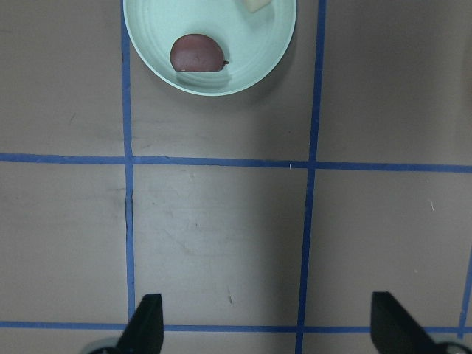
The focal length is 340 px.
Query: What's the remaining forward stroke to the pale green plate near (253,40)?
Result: 28.5 centimetres.
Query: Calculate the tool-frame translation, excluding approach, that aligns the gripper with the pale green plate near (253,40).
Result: 0.7 centimetres right, 20.0 centimetres up.
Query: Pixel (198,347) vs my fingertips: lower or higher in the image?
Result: Lower.
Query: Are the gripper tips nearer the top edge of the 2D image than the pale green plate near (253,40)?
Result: No.
